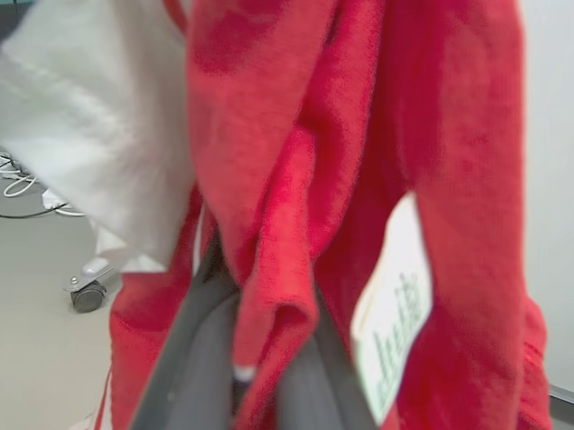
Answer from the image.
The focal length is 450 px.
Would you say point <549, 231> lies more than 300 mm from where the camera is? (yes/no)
Yes
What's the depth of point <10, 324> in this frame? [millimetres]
Depth: 806 mm.
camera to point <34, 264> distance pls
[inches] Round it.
Close to 38 in.
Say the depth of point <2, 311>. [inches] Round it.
Point <2, 311> sits about 33 in away.
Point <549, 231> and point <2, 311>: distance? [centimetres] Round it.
~94 cm
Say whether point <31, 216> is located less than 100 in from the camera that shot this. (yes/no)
Yes
